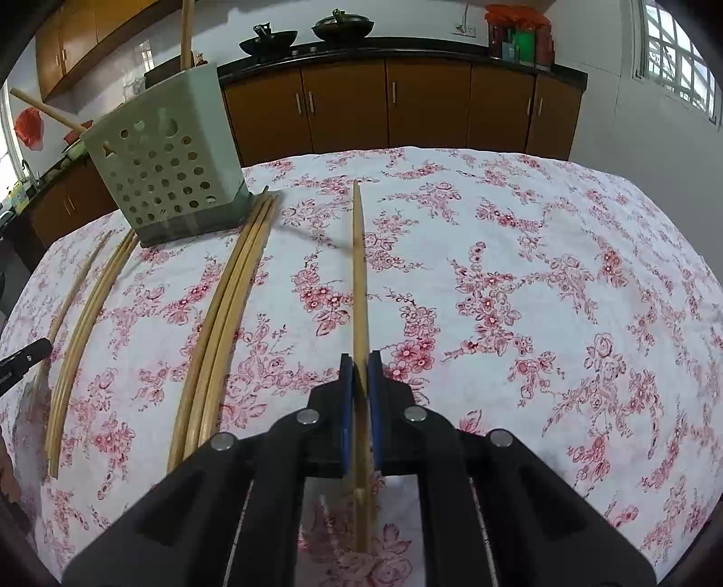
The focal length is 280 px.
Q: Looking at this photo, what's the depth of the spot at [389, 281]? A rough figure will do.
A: 17 cm
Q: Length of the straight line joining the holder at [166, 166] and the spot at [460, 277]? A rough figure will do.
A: 24 cm
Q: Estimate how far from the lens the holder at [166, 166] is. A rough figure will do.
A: 17 cm
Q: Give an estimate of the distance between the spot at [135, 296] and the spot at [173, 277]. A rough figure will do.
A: 4 cm
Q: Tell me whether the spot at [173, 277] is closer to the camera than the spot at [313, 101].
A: yes
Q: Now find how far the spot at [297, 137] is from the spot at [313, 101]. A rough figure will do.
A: 21 cm
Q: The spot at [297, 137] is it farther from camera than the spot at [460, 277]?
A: yes
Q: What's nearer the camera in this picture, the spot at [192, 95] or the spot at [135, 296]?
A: the spot at [192, 95]
